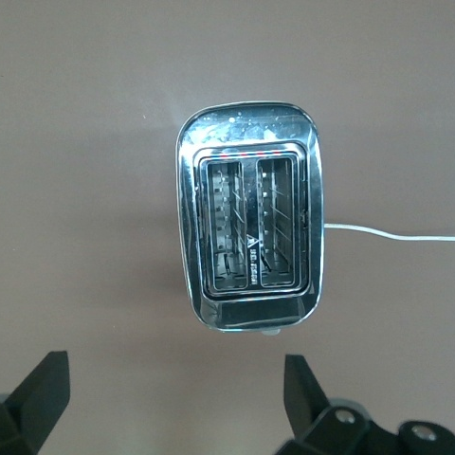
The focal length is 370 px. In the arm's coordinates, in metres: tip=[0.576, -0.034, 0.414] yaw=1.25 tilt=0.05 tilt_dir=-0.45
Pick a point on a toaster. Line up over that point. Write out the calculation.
Toaster: at (249, 213)
Going straight down, the gripper lands at: (193, 247)
Offset right in the picture ≈ 0.061 m
Offset up in the picture ≈ 0.037 m
Picture right, in the arm's axes = (cos(yaw), sin(yaw)) = (cos(1.25), sin(1.25)) = (0.315, 0.949)
Picture up, in the arm's axes = (-sin(yaw), cos(yaw)) = (-0.949, 0.315)
Move = offset right × picture right + offset up × picture up = 0.061 × (0.315, 0.949) + 0.037 × (-0.949, 0.315) = (-0.016, 0.070) m
Target = tip + move = (0.576, -0.034) + (-0.016, 0.070) = (0.560, 0.036) m
Length of the move = √((-0.016)² + 0.070²) = 0.072 m
Lined up already (within 0.02 m)? 0.072 ≥ 0.02, so no
